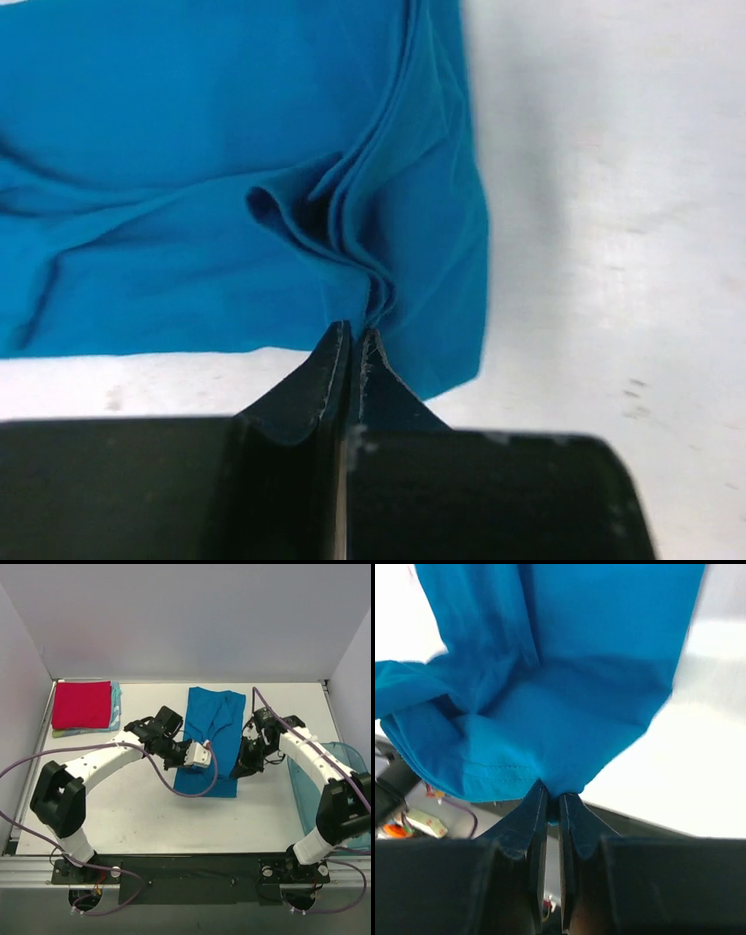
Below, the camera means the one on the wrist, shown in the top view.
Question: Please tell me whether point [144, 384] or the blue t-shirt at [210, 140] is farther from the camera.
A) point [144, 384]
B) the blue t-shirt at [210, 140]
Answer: A)

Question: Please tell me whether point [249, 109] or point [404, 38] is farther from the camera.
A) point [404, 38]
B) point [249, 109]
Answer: B)

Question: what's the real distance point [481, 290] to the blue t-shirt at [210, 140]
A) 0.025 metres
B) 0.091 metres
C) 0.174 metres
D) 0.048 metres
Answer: C)

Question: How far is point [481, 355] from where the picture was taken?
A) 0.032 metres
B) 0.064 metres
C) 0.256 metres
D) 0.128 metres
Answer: C)

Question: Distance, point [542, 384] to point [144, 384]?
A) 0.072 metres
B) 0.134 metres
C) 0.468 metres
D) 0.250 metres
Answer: D)

